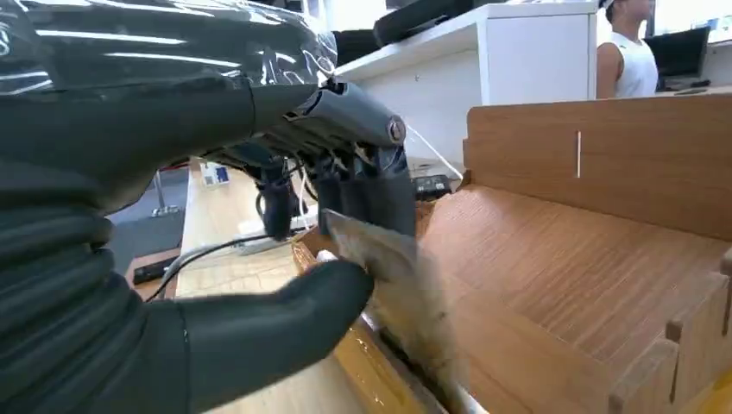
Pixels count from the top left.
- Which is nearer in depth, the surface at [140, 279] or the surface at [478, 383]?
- The surface at [478, 383].
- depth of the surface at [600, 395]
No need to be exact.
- 114 mm.
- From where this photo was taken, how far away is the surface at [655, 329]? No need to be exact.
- 127 mm.
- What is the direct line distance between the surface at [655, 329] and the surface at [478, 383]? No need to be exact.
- 64 mm.
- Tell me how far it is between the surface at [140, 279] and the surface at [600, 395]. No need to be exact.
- 767 mm.
